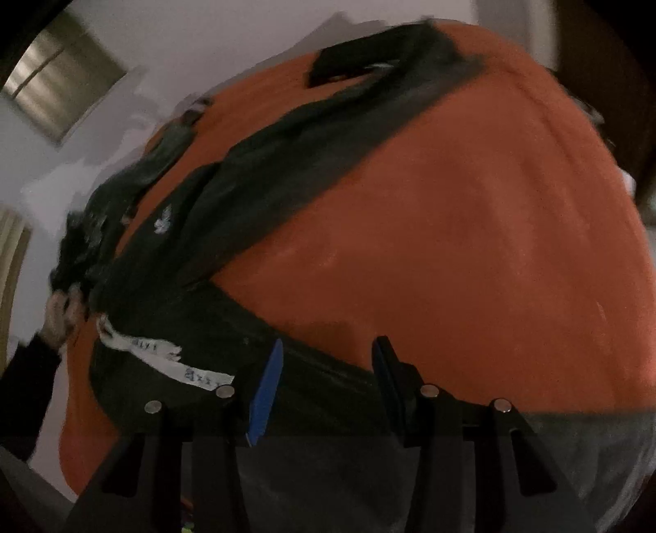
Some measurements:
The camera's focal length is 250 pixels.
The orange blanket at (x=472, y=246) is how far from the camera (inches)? Estimated at 8.3 inches.
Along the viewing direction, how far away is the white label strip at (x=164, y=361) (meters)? Approximately 0.303 meters.
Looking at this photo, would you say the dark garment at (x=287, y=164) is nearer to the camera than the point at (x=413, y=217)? No
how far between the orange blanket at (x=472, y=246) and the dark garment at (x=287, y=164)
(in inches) About 10.1 inches, straight-line.
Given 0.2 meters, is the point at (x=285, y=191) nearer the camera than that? No
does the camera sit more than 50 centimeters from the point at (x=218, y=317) No
